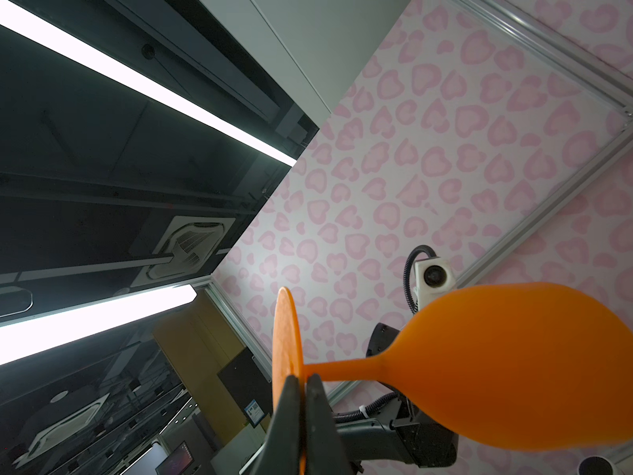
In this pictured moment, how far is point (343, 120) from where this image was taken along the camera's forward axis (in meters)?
0.773

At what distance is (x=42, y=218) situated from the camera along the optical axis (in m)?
1.894

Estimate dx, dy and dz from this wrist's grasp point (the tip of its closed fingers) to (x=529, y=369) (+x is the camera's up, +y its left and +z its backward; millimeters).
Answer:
(-3, -100, -28)

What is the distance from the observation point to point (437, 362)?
128mm

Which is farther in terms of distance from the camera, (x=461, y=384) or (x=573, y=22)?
(x=573, y=22)

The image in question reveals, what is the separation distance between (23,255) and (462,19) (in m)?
2.967

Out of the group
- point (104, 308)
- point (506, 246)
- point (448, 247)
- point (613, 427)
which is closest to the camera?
point (613, 427)

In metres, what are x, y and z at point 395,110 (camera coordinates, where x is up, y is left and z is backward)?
(0.318, -0.209, -0.728)

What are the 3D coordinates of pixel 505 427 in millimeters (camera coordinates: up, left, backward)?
(-76, -81, -119)

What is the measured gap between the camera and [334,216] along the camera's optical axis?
0.795m

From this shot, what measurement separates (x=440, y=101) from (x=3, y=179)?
7.609 ft

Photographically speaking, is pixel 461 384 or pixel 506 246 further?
pixel 506 246

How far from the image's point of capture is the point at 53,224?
198.1 cm

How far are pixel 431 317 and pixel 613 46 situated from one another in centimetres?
73.7

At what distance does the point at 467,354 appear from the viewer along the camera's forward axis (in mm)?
127

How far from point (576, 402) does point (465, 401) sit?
0.043m

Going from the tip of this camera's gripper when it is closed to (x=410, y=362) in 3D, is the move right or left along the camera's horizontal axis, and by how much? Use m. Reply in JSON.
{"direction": "right", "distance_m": 0.052}

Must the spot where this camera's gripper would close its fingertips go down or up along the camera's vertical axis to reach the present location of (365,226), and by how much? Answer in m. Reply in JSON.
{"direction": "up", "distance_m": 0.081}

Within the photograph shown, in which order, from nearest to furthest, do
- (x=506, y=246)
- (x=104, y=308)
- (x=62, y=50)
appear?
(x=104, y=308)
(x=506, y=246)
(x=62, y=50)

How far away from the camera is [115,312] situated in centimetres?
56.4

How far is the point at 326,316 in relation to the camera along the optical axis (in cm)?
81.2

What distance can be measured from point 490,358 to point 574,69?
0.753m

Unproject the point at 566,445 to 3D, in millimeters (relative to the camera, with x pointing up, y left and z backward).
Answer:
(-84, -108, -122)

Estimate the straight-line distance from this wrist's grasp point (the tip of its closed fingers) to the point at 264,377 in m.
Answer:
0.992

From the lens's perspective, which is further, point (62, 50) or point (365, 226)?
point (62, 50)

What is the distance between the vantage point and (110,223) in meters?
2.357

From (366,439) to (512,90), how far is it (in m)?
0.747
